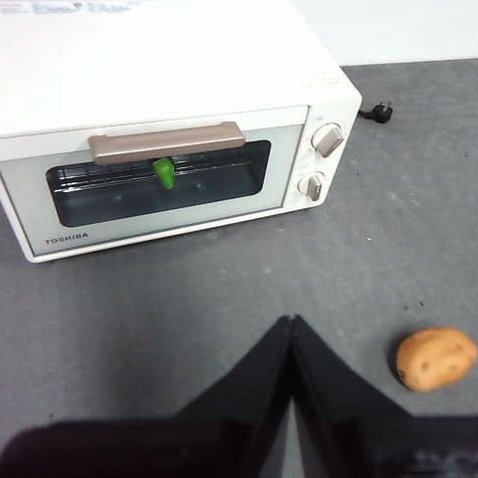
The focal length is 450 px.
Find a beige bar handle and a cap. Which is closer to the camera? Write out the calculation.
Beige bar handle: pixel (165, 144), depth ≈ 39.9 cm
Cap: pixel (164, 172), depth ≈ 47.5 cm
Compare the depths: 39.9 < 47.5
Answer: beige bar handle
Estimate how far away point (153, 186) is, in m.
0.482
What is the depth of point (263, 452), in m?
0.084
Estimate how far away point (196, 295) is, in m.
0.532
